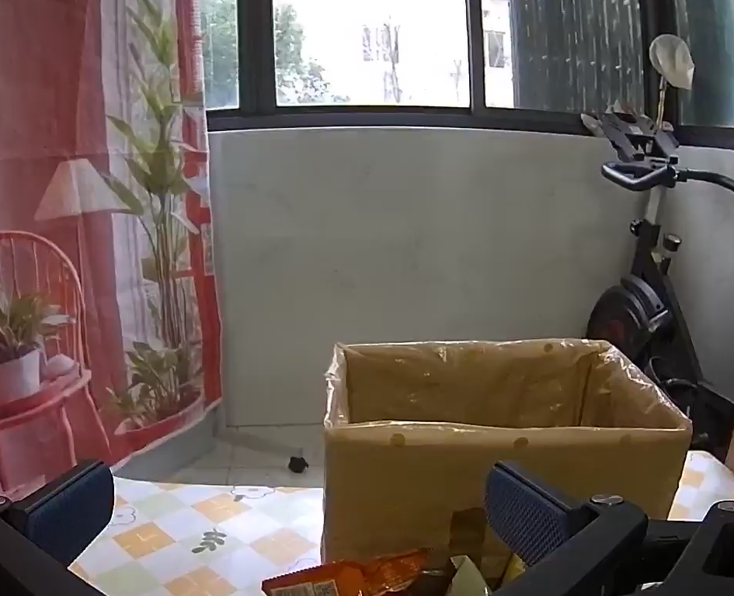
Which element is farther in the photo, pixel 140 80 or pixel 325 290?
pixel 325 290

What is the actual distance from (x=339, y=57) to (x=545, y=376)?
58.58 inches

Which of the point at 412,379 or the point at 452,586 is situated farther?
the point at 412,379

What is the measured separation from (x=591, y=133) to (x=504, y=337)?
0.736 m

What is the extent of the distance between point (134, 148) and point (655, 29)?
69.69 inches

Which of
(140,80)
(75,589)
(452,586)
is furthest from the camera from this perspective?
(140,80)

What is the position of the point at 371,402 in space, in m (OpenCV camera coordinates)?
(0.005, 0.100, 0.557)

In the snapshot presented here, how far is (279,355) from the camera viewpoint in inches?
68.89

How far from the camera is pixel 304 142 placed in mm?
1644

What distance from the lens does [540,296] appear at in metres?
1.824

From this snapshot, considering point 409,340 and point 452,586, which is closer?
point 452,586

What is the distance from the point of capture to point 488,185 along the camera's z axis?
1733mm

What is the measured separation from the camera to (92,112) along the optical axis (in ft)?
3.427

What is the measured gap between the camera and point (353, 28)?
1.742 meters

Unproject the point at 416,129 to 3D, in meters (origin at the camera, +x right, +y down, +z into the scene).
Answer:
(0.153, -0.497, 1.680)

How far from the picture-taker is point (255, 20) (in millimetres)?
1669

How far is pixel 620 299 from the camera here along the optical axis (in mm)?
1522

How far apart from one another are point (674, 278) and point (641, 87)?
2.281ft

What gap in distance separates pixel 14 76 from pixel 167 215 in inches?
20.71

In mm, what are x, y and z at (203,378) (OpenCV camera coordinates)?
(-426, 210, 1479)

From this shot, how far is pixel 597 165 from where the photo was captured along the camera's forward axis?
1734 mm

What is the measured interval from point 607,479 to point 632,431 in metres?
0.042

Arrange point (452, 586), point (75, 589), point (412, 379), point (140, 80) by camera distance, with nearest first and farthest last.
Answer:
point (75, 589) < point (452, 586) < point (412, 379) < point (140, 80)
